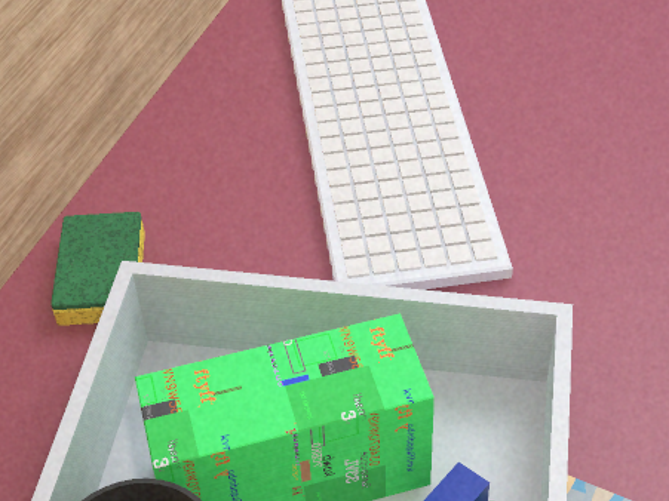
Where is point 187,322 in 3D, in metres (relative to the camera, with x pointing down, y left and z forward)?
(0.049, 0.101, 0.853)

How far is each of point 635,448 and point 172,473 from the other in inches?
12.06

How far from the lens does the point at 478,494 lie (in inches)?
29.72

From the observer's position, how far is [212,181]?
98.8cm

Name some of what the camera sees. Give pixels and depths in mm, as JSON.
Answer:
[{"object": "keyboard", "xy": [384, 123], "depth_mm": 1007}]

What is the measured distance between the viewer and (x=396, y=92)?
1.029 meters

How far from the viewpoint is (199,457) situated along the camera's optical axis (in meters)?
0.697

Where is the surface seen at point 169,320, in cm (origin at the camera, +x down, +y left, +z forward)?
(4.8, 11.3, 85.5)

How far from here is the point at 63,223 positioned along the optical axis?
0.929 meters

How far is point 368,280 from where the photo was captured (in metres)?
0.893

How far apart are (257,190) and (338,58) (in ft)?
0.519

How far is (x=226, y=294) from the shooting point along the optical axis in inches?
32.43

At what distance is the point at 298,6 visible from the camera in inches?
43.86

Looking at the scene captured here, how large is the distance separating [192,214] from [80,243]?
0.308 feet
